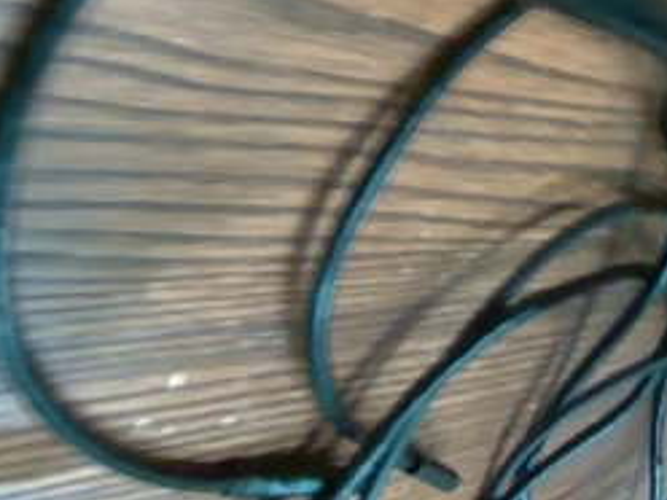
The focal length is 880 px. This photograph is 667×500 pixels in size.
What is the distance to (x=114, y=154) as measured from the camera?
131 millimetres

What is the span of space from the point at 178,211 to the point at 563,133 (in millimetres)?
92

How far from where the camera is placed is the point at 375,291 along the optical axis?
0.184 metres

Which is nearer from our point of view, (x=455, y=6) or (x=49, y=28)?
(x=49, y=28)

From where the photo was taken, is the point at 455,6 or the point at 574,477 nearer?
the point at 455,6

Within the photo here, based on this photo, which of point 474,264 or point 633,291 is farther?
point 633,291

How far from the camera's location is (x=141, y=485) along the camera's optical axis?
6.86 inches

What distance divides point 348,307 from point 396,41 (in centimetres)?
5.8

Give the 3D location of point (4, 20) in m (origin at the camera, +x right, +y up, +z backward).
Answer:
(-0.041, 0.029, -0.112)

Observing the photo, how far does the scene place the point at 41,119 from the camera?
122 mm

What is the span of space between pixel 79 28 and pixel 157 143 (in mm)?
22

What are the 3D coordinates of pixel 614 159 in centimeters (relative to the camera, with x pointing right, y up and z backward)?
(6.9, 2.2, -21.0)

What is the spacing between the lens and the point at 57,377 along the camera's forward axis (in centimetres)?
14.7

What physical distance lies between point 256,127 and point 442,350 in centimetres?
9.0

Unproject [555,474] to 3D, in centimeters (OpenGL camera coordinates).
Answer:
(7.6, -7.6, -29.2)

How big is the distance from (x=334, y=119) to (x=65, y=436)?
0.072 m

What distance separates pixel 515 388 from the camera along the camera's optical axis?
243mm

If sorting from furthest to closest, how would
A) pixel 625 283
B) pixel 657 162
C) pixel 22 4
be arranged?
1. pixel 625 283
2. pixel 657 162
3. pixel 22 4

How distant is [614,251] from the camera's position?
0.235 metres

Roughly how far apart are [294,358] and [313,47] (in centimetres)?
6.7

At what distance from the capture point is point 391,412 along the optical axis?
0.205 metres

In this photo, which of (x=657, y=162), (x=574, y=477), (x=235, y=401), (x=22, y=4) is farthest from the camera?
(x=574, y=477)

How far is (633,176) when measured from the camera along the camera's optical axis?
0.219 meters
